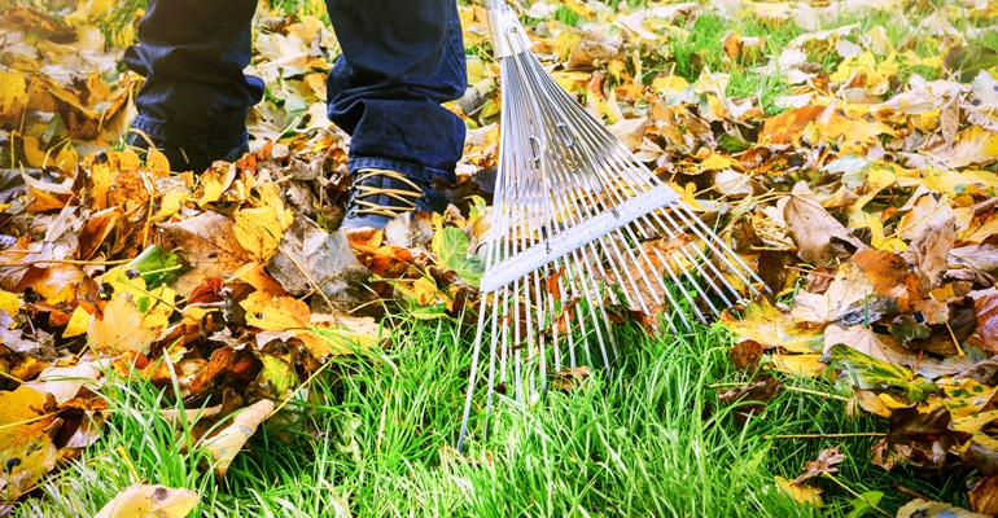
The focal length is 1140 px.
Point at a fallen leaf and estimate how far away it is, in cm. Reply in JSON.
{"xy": [876, 373], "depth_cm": 163.6}
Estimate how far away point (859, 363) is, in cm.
165.2
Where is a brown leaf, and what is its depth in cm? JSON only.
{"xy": [918, 439], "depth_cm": 153.4}
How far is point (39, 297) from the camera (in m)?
2.00
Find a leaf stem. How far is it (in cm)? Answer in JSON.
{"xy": [824, 435], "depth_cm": 159.4}
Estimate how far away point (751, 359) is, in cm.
173.0
